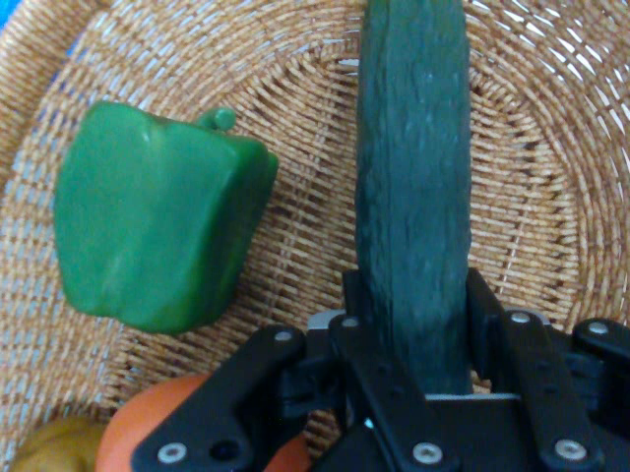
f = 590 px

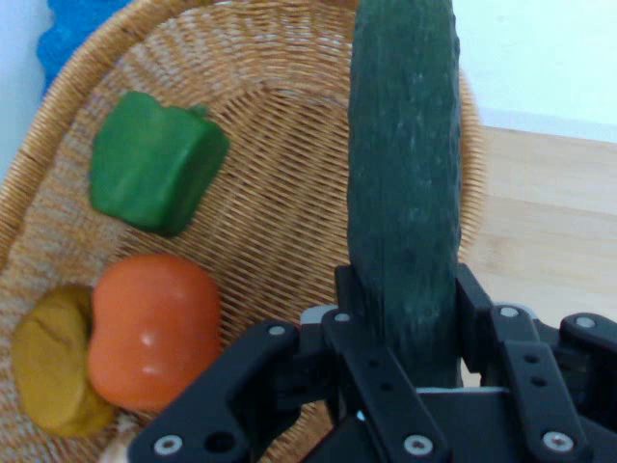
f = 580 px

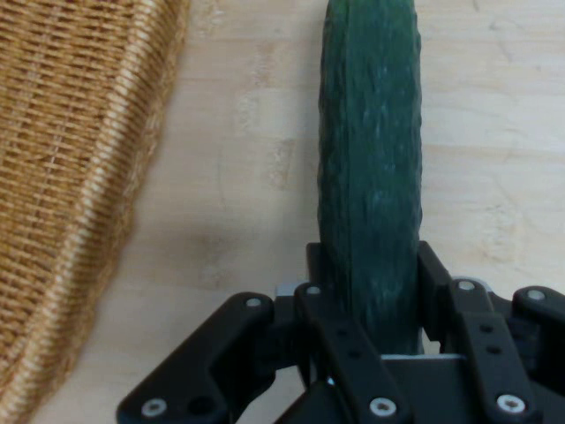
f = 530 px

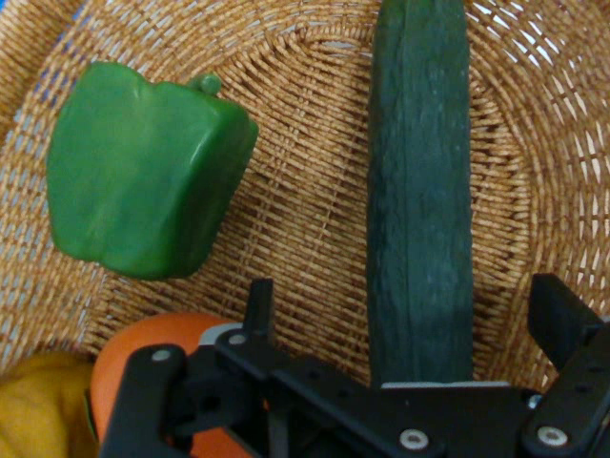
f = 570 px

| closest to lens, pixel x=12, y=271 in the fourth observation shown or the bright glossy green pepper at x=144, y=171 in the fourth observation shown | bright glossy green pepper at x=144, y=171 in the fourth observation shown |
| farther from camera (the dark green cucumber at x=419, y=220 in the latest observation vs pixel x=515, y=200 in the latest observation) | pixel x=515, y=200 in the latest observation |
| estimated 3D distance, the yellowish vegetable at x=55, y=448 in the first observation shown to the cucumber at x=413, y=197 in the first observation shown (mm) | 162 |
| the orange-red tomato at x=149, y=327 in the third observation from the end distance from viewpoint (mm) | 296 |
